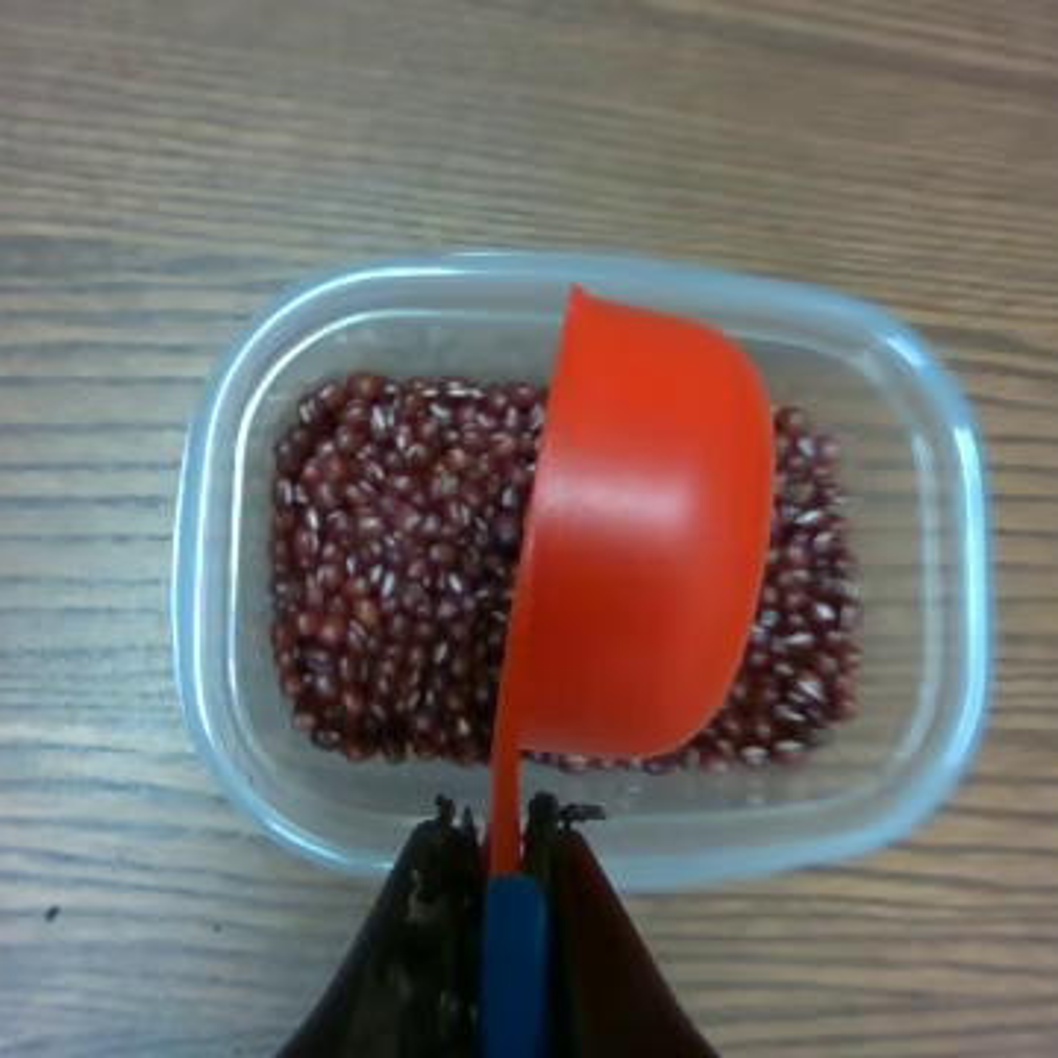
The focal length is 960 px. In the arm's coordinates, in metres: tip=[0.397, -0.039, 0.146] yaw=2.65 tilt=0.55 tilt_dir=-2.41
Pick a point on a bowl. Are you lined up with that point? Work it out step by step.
Bowl: at (454, 312)
Spot straight below the gripper: (417, 725)
Gap right in the picture ≈ 0.003 m
Gap up in the picture ≈ 0.084 m
Picture right, in the arm's axes = (cos(yaw), sin(yaw)) = (cos(2.65), sin(2.65)) = (-0.882, 0.472)
Picture up, in the arm's axes = (-sin(yaw), cos(yaw)) = (-0.472, -0.882)
Move = gap right × picture right + gap up × picture up = 0.003 × (-0.882, 0.472) + 0.084 × (-0.472, -0.882) = (-0.042, -0.073) m
Target = tip + move = (0.397, -0.039) + (-0.042, -0.073) = (0.355, -0.112) m
Distance to move = √((-0.042)² + (-0.073)²) = 0.084 m
Lined up (within 0.02 m)? 0.084 ≥ 0.02, so no
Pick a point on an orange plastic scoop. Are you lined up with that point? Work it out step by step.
Orange plastic scoop: at (656, 471)
Spot straight below the gripper: (417, 725)
Gap right in the picture ≈ 0.020 m
Gap up in the picture ≈ 0.044 m
Picture right, in the arm's axes = (cos(yaw), sin(yaw)) = (cos(2.65), sin(2.65)) = (-0.882, 0.472)
Picture up, in the arm's axes = (-sin(yaw), cos(yaw)) = (-0.472, -0.882)
Move = gap right × picture right + gap up × picture up = 0.020 × (-0.882, 0.472) + 0.044 × (-0.472, -0.882) = (-0.038, -0.029) m
Target = tip + move = (0.397, -0.039) + (-0.038, -0.029) = (0.359, -0.068) m
Distance to move = √((-0.038)² + (-0.029)²) = 0.048 m
Lined up (within 0.02 m)? 0.048 ≥ 0.02, so no
